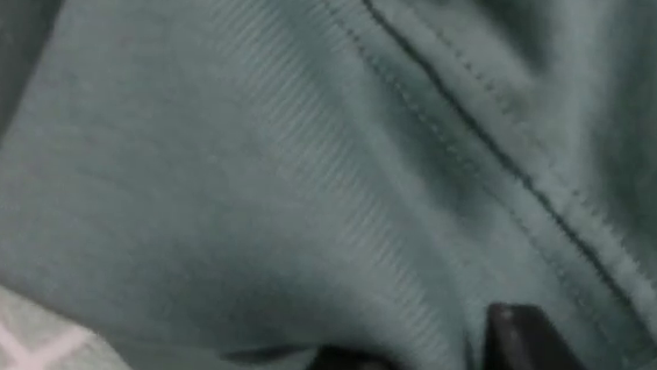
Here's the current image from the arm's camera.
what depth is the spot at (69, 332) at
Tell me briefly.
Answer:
The camera is 6.5 inches from the spot at (69, 332).
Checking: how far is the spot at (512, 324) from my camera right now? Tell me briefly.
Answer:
About 4.3 inches.
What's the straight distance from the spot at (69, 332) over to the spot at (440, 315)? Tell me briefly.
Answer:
I get 3.0 inches.
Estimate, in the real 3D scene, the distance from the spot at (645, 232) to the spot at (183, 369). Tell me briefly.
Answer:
The distance is about 2.8 inches.
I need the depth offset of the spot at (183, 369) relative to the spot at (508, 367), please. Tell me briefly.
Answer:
Estimated 2.5 inches.
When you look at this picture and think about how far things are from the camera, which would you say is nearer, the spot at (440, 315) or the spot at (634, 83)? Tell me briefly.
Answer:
The spot at (440, 315) sits closer.
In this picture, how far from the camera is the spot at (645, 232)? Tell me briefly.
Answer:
The depth is 5.7 inches.
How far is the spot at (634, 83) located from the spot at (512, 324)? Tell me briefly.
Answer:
I get 1.9 inches.
